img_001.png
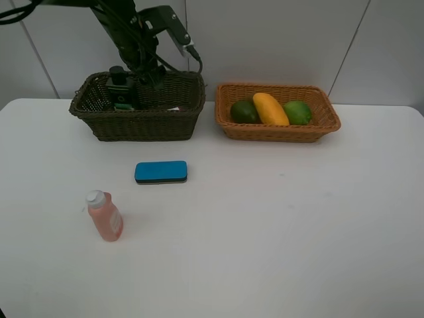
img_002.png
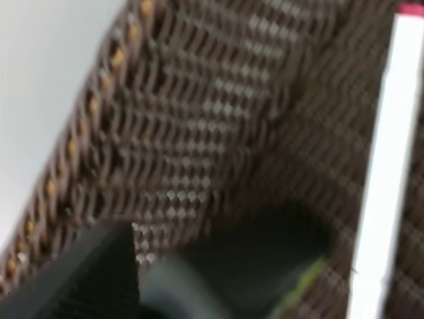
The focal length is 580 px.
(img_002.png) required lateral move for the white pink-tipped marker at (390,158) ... right
